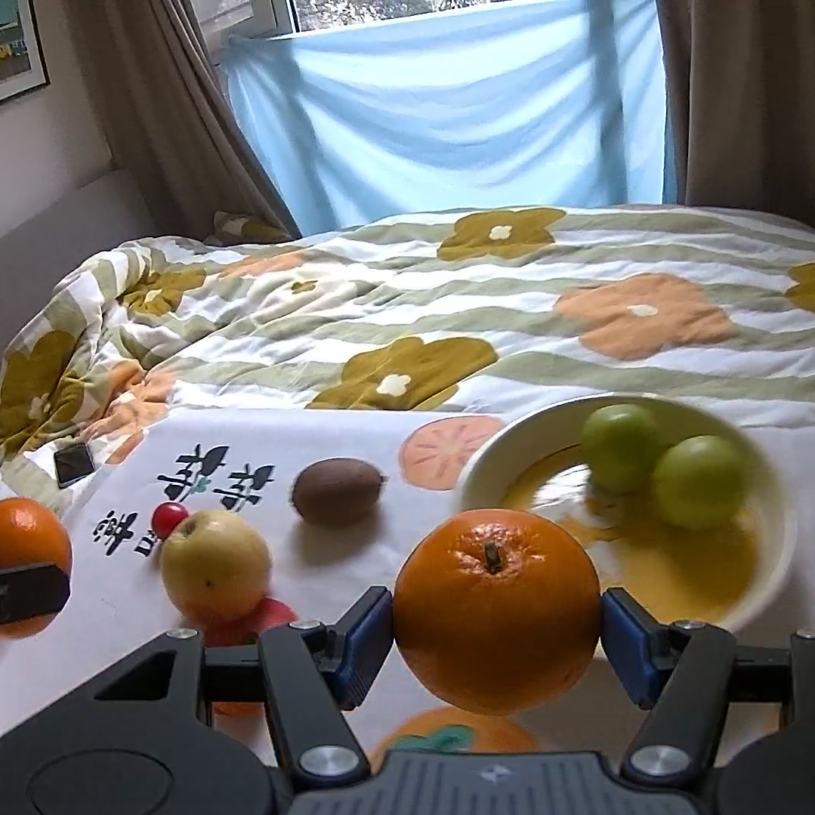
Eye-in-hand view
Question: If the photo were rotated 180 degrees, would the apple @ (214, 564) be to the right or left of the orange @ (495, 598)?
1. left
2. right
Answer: 2. right

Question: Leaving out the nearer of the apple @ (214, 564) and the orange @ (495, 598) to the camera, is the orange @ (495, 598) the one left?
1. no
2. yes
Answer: 1. no

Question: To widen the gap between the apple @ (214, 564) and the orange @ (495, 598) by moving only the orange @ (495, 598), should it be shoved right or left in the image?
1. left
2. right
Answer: 2. right

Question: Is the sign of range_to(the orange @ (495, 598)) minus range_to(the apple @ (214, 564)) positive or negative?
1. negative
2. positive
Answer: 1. negative

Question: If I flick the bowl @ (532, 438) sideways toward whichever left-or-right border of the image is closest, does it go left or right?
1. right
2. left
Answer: 1. right

